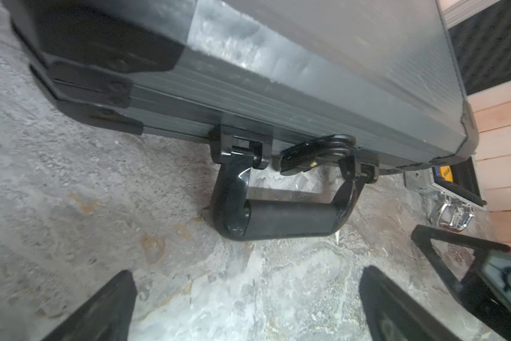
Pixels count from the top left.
> Relative to the gripper, is the black latch at [313, 154] on the left?
no
> i need the depth for the black latch at [313, 154]
Roughly is fine.
6 in
